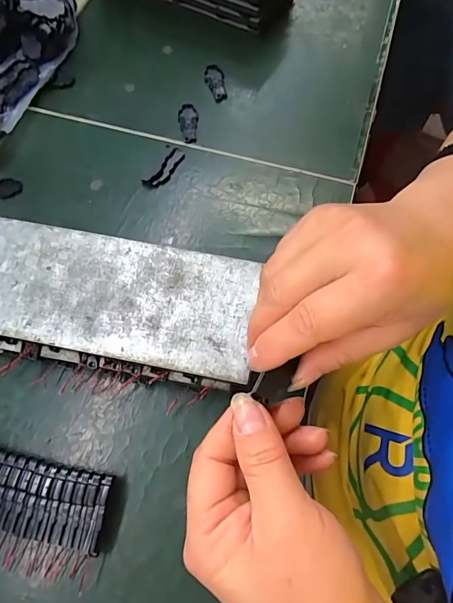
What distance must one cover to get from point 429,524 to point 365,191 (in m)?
0.947

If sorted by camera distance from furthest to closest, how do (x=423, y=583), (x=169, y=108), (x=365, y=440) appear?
(x=169, y=108), (x=365, y=440), (x=423, y=583)

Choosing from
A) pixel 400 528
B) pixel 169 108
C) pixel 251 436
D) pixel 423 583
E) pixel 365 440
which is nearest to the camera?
pixel 251 436

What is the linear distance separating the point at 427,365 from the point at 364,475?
9.6cm

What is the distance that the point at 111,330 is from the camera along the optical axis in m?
0.255

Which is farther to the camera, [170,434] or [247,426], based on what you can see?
[170,434]

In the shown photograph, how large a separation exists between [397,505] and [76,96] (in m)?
0.406

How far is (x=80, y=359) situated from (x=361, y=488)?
8.56 inches

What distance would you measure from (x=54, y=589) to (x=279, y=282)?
0.663 feet

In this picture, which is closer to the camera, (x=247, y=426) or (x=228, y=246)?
(x=247, y=426)

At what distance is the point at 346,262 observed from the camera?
177mm

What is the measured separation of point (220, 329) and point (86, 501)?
0.392 ft

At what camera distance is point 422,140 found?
1066 millimetres

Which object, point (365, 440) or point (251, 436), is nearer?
point (251, 436)

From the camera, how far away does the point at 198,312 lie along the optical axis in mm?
258

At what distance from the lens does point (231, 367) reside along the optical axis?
244 millimetres

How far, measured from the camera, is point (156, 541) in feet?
0.766

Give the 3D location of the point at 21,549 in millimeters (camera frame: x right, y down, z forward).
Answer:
(-111, 134, 231)

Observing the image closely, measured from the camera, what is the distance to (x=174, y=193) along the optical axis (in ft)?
1.063

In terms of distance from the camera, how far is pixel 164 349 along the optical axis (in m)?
0.249

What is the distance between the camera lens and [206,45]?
1.275 feet

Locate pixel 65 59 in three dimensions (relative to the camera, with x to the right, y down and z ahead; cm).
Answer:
(-14.2, -21.5, 37.1)

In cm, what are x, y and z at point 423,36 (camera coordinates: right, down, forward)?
(31.3, -42.2, 64.8)
